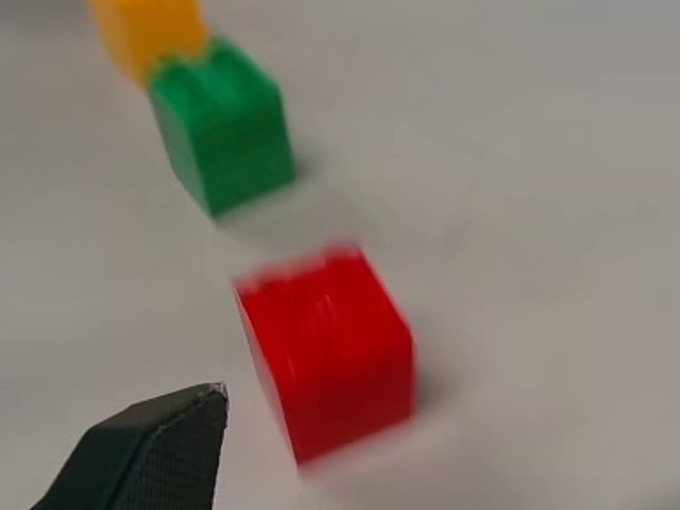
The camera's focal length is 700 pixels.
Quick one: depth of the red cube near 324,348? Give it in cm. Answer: about 15.1 centimeters
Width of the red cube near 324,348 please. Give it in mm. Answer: about 33 millimeters
